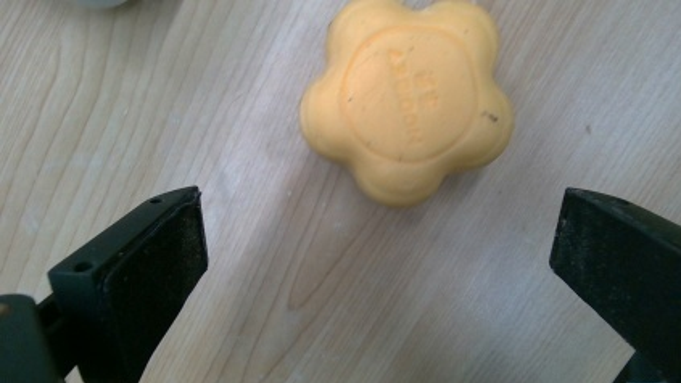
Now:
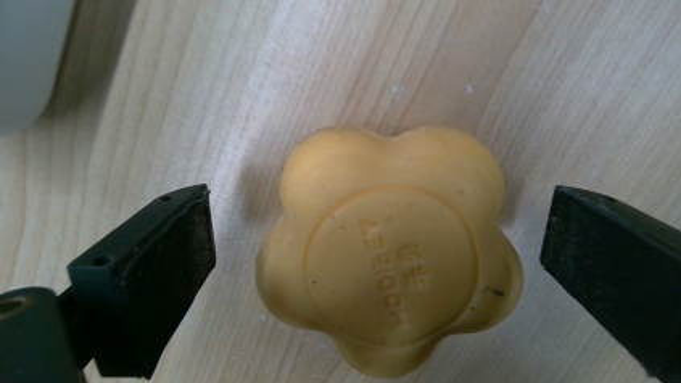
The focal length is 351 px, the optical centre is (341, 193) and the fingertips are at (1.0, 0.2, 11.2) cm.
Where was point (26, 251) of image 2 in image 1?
[94, 123]
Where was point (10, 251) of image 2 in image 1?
[80, 122]
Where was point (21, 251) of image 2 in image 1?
[90, 123]
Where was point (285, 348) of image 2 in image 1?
[305, 224]
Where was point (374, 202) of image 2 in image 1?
[400, 36]
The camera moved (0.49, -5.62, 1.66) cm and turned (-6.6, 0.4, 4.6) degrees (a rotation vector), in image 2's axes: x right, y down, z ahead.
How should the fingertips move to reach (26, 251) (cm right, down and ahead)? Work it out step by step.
Match in image 1: (94, 123)
Lens distortion: small
Without the rotation = (94, 123) rotated by (6.6, -0.4, -4.6) degrees = (77, 100)
Parallax in y = 100 − 251 = -151 px
Pixels from centre = 100 − 193 = -93 px
Depth = (focal length × move down − pixels from centre × move ahead) ÷ parallax = (351 × (-5.62) − (-93) × 1.66) ÷ (-151) = (-1972.62 − (-154.38)) ÷ (-151) = -1818.24 ÷ (-151) = 12.0 cm
Right of the camera = (x − centre x) × depth ÷ focal length = (26 − 341) × 12.0 ÷ 351 = -10.8 cm
Down from the camera = (y − centre y) × depth ÷ focal length = (251 − 193) × 12.0 ÷ 351 = 2.0 cm
Offset = (right, down, depth) − fingertips = (-10.8, 2.0, 12.0) − (1.0, 0.2, 11.2) = (-11.8, 1.8, 0.8) cm
Would the fingertips close on that exact spot? no
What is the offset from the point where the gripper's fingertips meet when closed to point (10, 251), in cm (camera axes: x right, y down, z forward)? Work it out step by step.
Match in image 1: (80, 122)
Lens distortion: small
Without the rotation = (80, 122) rotated by (6.6, -0.4, -4.6) degrees = (62, 101)
Parallax in y = 101 − 251 = -150 px
Pixels from centre = 101 − 193 = -92 px
Depth = (focal length × move down − pixels from centre × move ahead) ÷ parallax = (351 × (-5.62) − (-92) × 1.66) ÷ (-150) = (-1972.62 − (-152.72)) ÷ (-150) = -1819.9 ÷ (-150) = 12.1 cm
Right of the camera = (x − centre x) × depth ÷ focal length = (10 − 341) × 12.1 ÷ 351 = -11.4 cm
Down from the camera = (y − centre y) × depth ÷ focal length = (251 − 193) × 12.1 ÷ 351 = 2.0 cm
Offset = (right, down, depth) − fingertips = (-11.4, 2.0, 12.1) − (1.0, 0.2, 11.2) = (-12.4, 1.8, 0.9) cm
Would the fingertips close on that exact spot? no
